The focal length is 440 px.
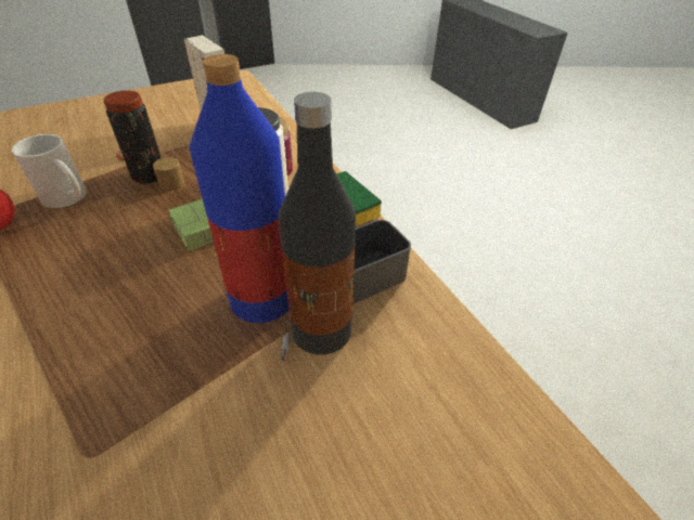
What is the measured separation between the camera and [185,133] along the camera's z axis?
92.2 centimetres

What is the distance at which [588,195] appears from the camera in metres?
1.89

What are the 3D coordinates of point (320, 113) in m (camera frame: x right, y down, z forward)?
(-0.021, -0.115, 0.345)

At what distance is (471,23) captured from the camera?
91.24 inches

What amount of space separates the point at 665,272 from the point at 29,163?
1.85 metres

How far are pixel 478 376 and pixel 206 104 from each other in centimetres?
41.2

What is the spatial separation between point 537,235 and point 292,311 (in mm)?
1438

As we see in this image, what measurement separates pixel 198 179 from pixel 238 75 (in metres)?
0.11

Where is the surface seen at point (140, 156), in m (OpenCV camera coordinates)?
(-0.349, -0.175, 0.743)

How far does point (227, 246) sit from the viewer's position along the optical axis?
18.81 inches

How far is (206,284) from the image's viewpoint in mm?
613

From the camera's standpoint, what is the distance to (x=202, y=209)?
687 millimetres

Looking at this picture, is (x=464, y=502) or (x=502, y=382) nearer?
(x=464, y=502)

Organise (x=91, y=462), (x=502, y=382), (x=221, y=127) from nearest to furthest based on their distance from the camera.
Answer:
(x=221, y=127), (x=91, y=462), (x=502, y=382)

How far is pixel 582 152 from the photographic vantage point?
215.0 centimetres

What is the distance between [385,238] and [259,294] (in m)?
0.21

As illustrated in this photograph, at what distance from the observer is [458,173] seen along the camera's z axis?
6.541ft

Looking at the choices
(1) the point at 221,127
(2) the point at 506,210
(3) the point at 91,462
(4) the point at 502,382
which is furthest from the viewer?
(2) the point at 506,210

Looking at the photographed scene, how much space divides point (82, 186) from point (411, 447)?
67.9 centimetres

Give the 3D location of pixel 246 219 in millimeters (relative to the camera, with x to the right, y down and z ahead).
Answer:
(-102, -42, 449)

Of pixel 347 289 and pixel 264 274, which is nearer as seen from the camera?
pixel 347 289

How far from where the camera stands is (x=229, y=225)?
0.46m
